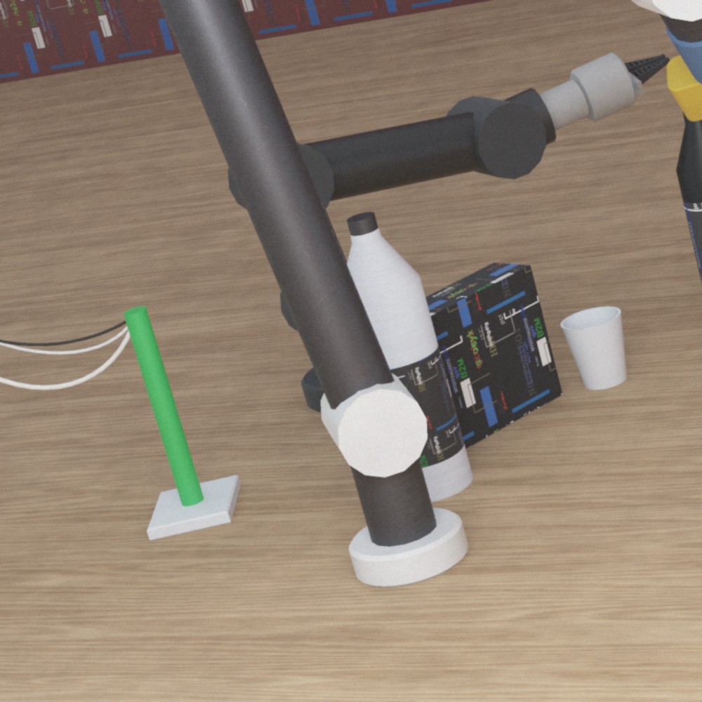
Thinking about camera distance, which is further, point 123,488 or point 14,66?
point 14,66

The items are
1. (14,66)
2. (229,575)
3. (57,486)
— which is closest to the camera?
(229,575)

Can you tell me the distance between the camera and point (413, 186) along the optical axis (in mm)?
3825

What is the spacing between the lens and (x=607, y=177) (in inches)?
139.91

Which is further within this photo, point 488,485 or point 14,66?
point 14,66

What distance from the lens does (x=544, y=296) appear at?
3069mm

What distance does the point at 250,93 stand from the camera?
215.9cm

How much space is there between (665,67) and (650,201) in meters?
0.863

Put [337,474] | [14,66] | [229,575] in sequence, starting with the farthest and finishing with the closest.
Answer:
[14,66] → [337,474] → [229,575]

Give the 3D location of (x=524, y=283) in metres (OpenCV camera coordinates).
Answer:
(0.196, -0.076, 2.642)

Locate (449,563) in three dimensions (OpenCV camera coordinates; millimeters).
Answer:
(97, 209, 2295)

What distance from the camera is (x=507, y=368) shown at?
2636 millimetres

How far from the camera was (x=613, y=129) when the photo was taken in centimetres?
383.5

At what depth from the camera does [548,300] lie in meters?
3.047

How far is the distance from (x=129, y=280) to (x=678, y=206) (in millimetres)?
925

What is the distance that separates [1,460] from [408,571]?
0.892m

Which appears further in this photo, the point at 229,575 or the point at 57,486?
the point at 57,486

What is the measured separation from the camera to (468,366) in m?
2.600

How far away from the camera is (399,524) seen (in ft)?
7.523

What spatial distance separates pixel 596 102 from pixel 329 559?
2.690 feet

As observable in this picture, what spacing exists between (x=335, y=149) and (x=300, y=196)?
62.3cm

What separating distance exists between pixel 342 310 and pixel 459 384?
0.394m

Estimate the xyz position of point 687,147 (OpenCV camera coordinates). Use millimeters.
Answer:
(395, -239, 2739)
